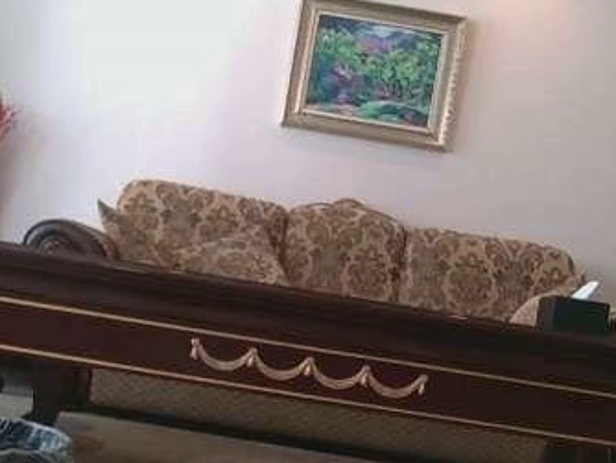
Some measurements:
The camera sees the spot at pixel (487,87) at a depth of 3.56 m.
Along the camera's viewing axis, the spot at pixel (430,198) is 3.50 m out.
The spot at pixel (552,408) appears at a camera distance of 1.34 m.
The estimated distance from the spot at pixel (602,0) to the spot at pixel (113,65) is 2.37 m.
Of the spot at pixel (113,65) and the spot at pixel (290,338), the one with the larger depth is the spot at pixel (113,65).
